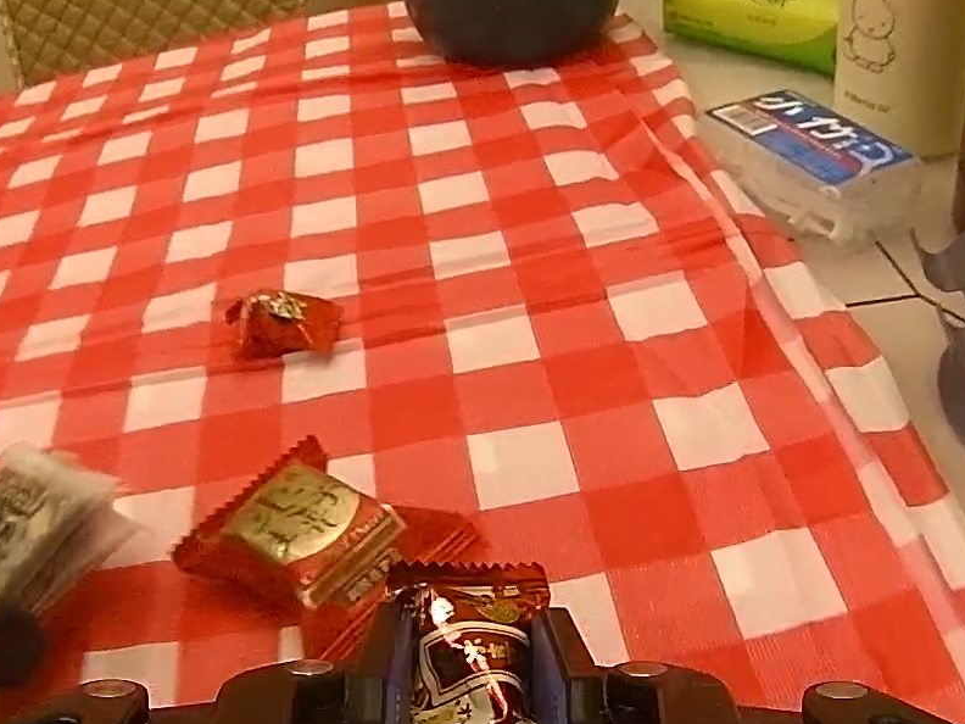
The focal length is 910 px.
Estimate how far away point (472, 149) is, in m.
0.408
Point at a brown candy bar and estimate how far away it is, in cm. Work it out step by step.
Location: (273, 323)
Endpoints: (230, 326), (340, 319)
Apparent size = √((340 - 230)² + (326 - 319)²) = 110 px
Real size ≈ 3.9 cm
Distance from the camera = focal length × real size / apparent size = 910 × 3.9 / 110 = 32.3 cm
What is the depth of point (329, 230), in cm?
36.9
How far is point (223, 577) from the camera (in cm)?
23.1
